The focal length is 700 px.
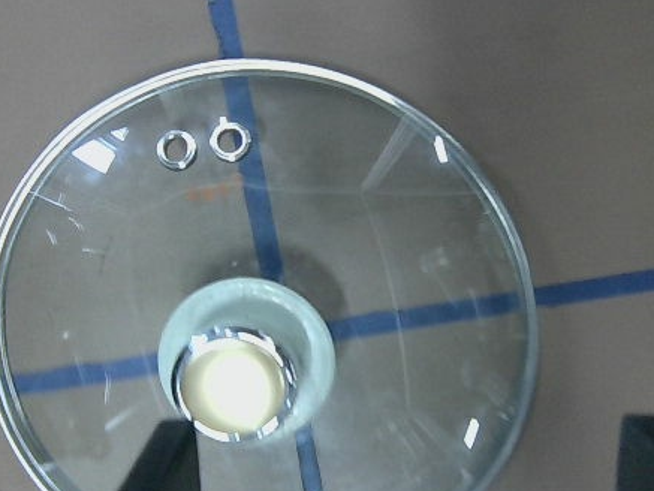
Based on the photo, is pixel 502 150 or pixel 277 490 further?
pixel 277 490

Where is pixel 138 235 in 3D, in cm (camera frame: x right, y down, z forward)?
(-7.9, -0.4, 29.8)

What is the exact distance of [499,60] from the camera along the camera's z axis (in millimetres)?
280

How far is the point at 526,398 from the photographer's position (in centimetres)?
30.1

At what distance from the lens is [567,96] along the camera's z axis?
0.923 ft

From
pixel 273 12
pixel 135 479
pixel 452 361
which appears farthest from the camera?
pixel 452 361

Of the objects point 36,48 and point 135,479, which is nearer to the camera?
point 135,479

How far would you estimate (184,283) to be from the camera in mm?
301

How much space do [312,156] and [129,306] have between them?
101mm

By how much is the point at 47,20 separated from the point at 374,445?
0.22m

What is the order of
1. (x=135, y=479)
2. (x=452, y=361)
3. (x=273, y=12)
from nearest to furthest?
(x=135, y=479)
(x=273, y=12)
(x=452, y=361)

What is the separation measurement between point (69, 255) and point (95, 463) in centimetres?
9.5

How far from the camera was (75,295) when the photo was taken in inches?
11.95

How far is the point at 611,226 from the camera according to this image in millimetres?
289

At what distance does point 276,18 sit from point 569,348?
18.4 cm

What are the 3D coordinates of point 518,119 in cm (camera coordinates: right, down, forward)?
(7.8, -5.1, 28.4)

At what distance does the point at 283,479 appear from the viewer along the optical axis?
31.4 cm

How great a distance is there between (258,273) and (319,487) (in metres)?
0.10

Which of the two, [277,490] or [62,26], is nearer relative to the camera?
[62,26]

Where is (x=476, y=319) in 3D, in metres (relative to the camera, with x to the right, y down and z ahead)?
(0.064, 0.032, 0.298)

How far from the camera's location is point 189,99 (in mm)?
288

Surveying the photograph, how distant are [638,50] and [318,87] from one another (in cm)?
12.9

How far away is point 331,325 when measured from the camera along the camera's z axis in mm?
301
